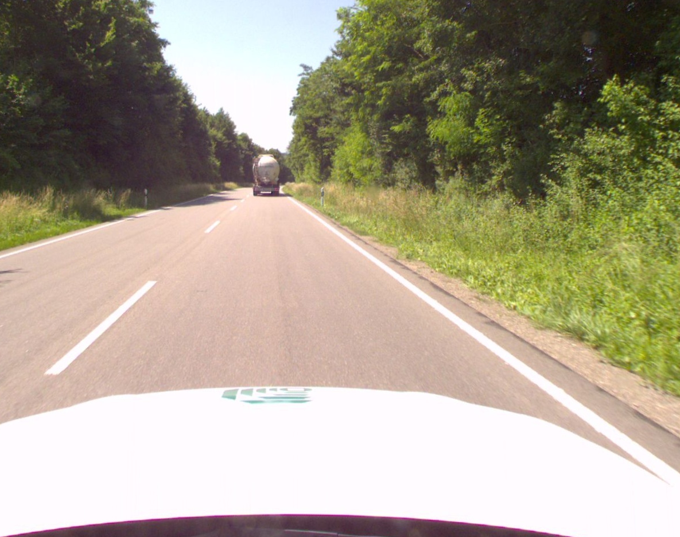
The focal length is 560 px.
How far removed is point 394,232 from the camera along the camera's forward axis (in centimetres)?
1454

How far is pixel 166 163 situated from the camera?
181 ft

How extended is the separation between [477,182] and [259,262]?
1097 centimetres

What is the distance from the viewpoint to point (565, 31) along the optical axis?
12848mm

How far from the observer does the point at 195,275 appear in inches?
346

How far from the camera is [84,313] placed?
622cm

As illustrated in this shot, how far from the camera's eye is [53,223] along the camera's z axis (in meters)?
17.0

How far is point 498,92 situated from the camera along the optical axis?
693 inches

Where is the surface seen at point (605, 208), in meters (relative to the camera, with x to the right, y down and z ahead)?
(4.86, -1.18, 11.25)

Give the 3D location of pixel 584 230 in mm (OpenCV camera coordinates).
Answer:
(4315, -748, 10872)

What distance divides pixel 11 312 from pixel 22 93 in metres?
21.8

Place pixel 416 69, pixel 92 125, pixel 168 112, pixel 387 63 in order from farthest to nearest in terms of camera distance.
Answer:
pixel 168 112 > pixel 92 125 > pixel 387 63 > pixel 416 69

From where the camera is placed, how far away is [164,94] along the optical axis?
39.7 metres

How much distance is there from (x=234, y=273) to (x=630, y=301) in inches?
210

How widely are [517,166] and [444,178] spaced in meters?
6.69

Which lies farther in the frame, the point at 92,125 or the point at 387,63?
the point at 92,125

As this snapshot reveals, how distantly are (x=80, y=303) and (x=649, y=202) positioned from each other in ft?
27.0

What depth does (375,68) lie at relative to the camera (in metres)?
27.9

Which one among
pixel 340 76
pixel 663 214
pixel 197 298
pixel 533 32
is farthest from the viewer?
pixel 340 76

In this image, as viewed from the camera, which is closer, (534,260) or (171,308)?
(171,308)

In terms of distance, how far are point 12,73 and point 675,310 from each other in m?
32.4

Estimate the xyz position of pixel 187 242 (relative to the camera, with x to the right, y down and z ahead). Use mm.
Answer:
(-3765, -601, 13242)

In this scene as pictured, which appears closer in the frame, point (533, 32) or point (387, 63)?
point (533, 32)
